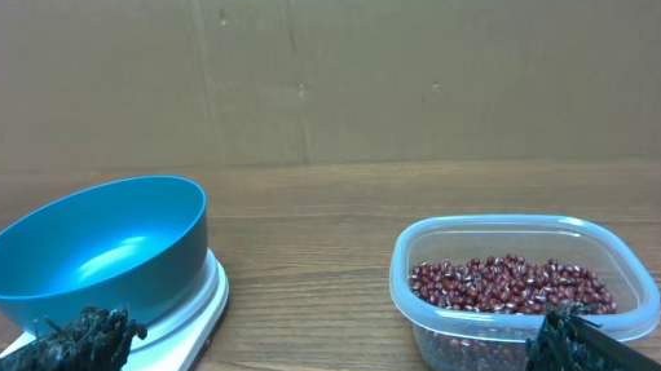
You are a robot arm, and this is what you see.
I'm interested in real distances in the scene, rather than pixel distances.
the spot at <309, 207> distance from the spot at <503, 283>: 11.0 inches.
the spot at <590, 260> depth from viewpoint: 12.1 inches.
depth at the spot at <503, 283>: 11.9 inches.
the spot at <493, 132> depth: 22.8 inches.
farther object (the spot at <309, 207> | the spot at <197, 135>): The spot at <197, 135>.
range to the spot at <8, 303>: 10.3 inches.
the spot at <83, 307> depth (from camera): 10.6 inches.
